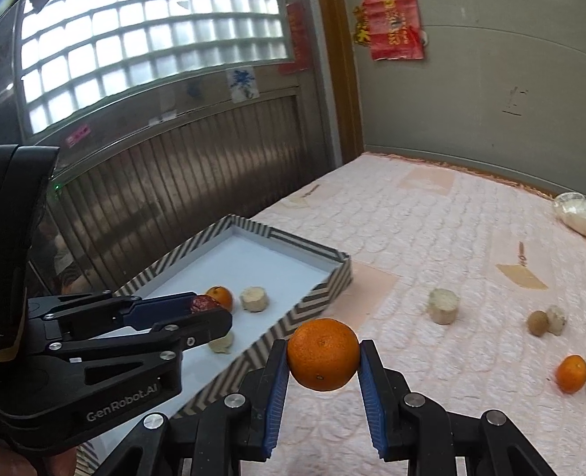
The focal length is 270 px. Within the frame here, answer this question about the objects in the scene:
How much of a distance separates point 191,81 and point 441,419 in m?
0.593

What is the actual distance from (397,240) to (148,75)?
1.713ft

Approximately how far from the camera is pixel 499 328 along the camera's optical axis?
0.645ft

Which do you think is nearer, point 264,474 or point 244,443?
point 244,443

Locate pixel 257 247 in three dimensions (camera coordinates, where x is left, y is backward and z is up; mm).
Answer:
(50, -387, -13)

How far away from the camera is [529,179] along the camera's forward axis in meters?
0.515

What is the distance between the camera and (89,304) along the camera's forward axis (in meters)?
0.131

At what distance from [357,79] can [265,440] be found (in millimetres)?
912

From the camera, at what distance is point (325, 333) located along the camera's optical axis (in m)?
0.106

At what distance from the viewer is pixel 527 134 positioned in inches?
18.63

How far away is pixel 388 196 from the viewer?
464 mm

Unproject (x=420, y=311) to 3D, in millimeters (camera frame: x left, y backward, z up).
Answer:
(-125, -240, -69)

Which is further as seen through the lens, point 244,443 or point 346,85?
point 346,85

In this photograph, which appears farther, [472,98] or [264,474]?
[472,98]

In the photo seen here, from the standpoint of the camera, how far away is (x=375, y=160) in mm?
642

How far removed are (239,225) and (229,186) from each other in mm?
226

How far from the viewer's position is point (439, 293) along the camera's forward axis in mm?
232

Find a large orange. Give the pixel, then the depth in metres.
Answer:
(323,348), 0.102 metres
